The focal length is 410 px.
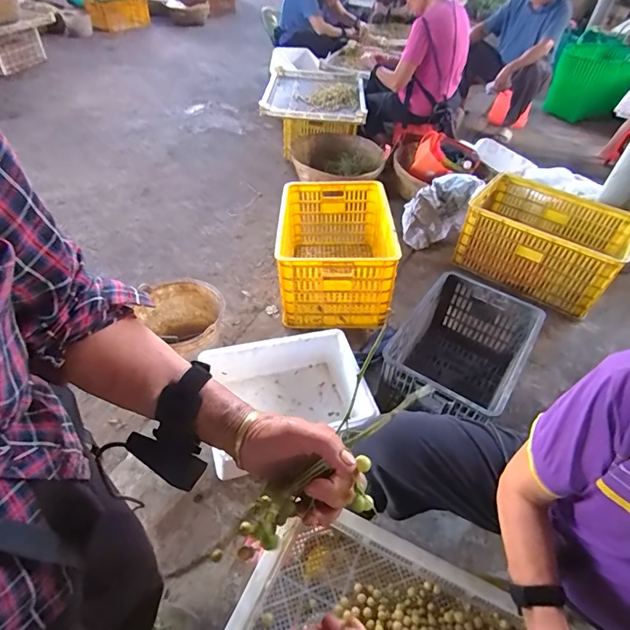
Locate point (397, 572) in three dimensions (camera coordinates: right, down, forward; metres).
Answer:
(0.150, 0.467, 0.734)

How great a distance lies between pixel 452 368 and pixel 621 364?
1.043 meters

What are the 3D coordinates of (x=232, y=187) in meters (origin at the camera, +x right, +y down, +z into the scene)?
(-0.495, -0.769, 2.444)

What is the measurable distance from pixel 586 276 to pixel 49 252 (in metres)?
1.736

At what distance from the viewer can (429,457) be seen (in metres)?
0.740

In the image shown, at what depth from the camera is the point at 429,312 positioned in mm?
1518

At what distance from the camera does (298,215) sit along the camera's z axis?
1.882 m

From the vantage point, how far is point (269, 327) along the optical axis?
1.534 m

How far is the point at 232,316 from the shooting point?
5.154 ft

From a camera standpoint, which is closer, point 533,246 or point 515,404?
point 515,404

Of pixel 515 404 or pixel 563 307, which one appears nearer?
pixel 515 404

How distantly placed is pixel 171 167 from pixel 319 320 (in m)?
1.694

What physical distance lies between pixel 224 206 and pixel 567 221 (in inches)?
67.13

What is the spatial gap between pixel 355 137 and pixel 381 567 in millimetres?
2278

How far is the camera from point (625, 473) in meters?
0.478

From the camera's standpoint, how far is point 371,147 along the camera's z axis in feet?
7.678

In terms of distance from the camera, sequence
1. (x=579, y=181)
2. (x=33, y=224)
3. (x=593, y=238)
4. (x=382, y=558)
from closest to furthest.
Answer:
1. (x=33, y=224)
2. (x=382, y=558)
3. (x=593, y=238)
4. (x=579, y=181)

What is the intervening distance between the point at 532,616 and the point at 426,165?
1.920m

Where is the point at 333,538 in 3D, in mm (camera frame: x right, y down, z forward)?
(36, 430, 778)

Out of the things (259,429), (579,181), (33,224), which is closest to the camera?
(33,224)

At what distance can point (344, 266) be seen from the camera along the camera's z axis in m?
1.309

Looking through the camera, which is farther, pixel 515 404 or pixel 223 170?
pixel 223 170

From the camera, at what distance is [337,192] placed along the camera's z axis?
180.9 cm
